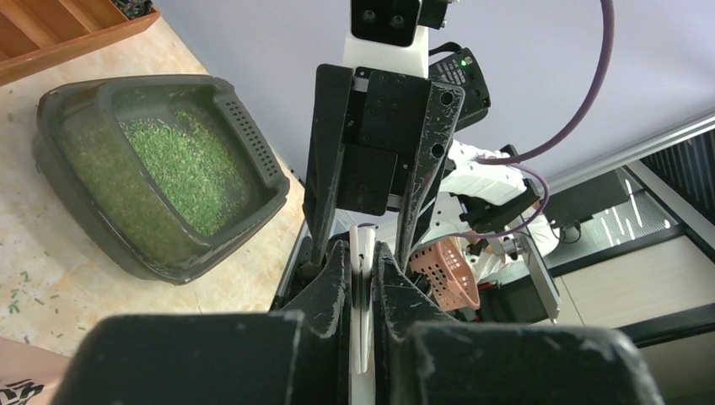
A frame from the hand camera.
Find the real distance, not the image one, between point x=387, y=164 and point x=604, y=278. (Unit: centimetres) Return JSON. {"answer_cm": 461}
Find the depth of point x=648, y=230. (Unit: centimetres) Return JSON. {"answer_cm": 392}
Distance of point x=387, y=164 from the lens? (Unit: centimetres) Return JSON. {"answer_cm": 25}
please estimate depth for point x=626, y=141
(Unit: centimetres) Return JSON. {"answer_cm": 83}
